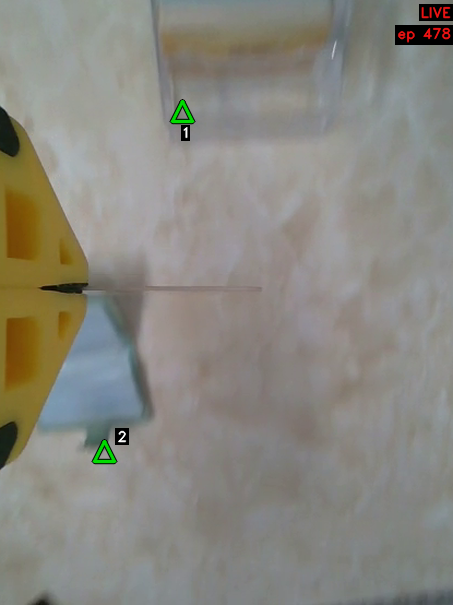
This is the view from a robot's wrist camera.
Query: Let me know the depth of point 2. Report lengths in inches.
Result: 16.3 in.
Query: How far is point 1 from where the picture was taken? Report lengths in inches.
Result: 11.1 in.
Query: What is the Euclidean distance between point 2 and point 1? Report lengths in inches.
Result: 12.4 in.
